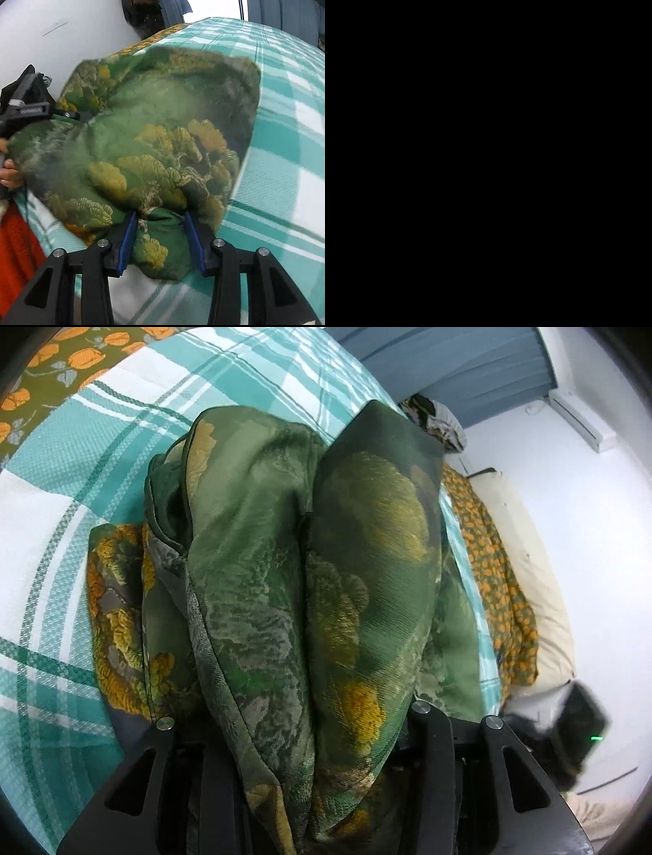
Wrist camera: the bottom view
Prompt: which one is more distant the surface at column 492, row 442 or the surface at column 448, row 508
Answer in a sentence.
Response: In terms of distance to the camera, between the surface at column 492, row 442 and the surface at column 448, row 508 the larger belongs to the surface at column 492, row 442.

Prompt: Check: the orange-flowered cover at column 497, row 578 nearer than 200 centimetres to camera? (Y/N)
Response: Y.

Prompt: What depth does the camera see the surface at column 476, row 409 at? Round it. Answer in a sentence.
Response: The distance between the lens and the surface at column 476, row 409 is 160 centimetres.

